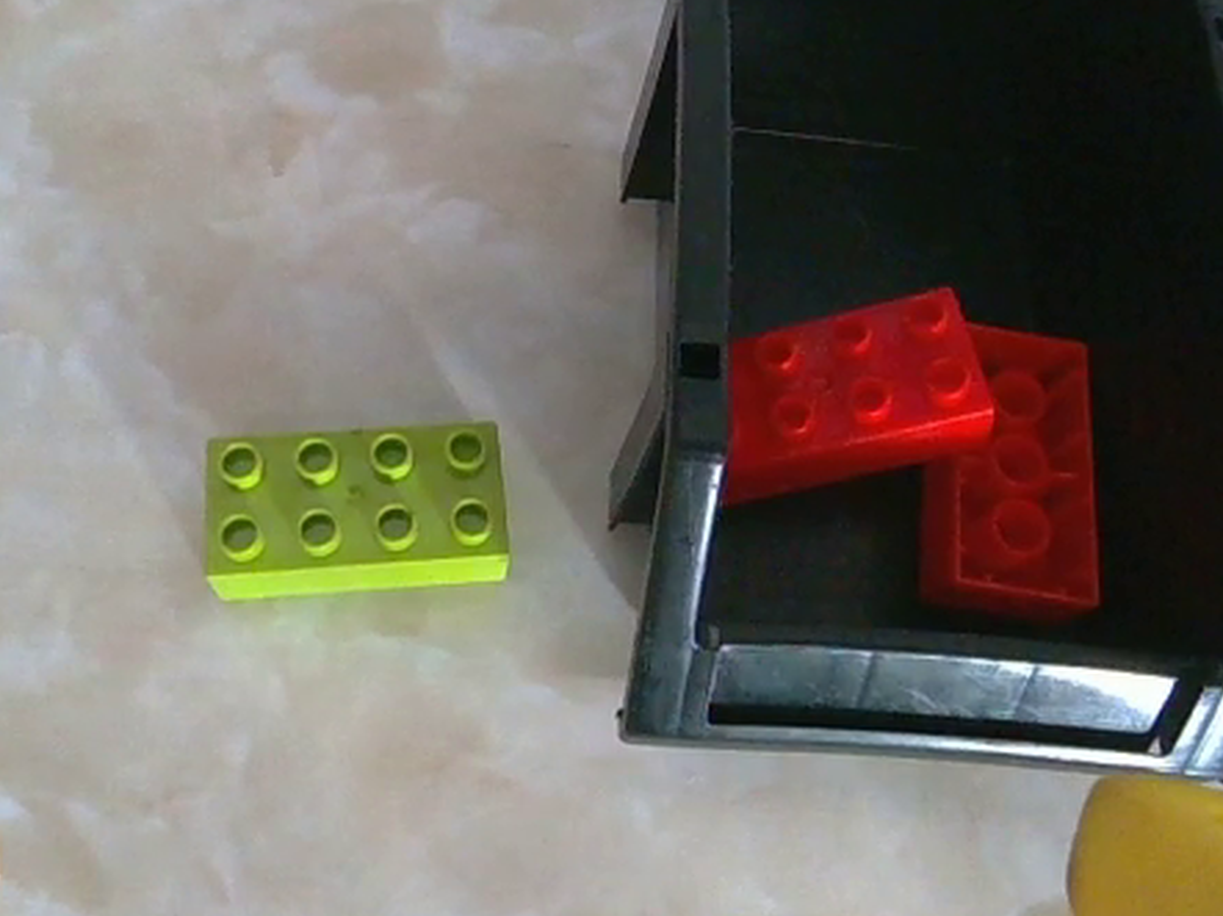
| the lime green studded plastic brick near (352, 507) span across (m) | 0.03 |
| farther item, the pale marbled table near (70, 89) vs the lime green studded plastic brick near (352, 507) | pale marbled table |
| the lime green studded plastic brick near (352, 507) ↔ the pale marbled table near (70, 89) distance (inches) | 6 |
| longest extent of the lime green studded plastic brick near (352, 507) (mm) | 63 |
